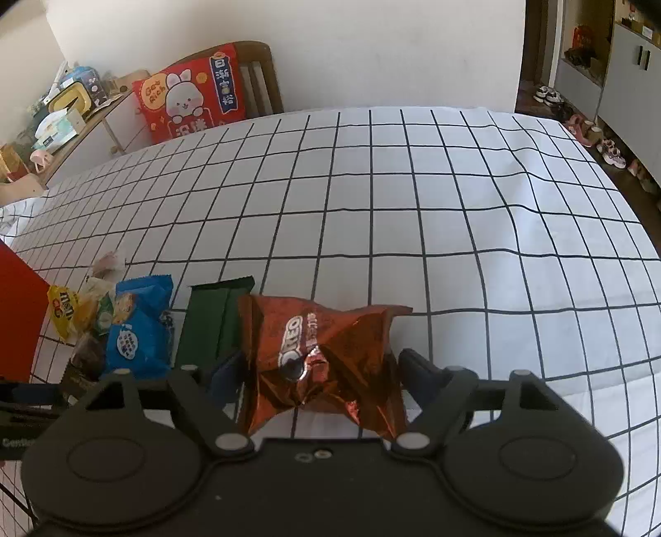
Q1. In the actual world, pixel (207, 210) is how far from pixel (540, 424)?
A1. 294 mm or so.

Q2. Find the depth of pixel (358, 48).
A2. 728 mm from the camera.

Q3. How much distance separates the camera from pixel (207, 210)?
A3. I'd estimate 275 mm.

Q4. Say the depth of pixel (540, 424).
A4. Roughly 53 mm from the viewpoint.

